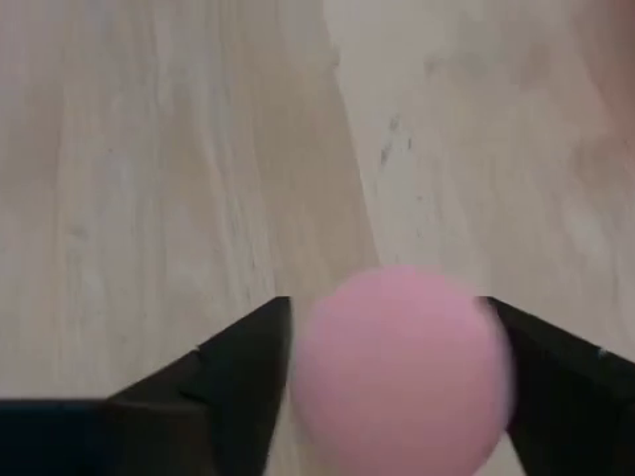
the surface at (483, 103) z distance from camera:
8.7 inches
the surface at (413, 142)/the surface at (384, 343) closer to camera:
the surface at (384, 343)
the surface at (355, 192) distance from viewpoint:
8.0 inches
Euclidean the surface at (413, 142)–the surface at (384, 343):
5.8 inches
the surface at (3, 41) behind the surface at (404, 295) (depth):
5.5 inches
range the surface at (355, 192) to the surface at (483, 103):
3.4 inches
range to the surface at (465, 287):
7.4 inches
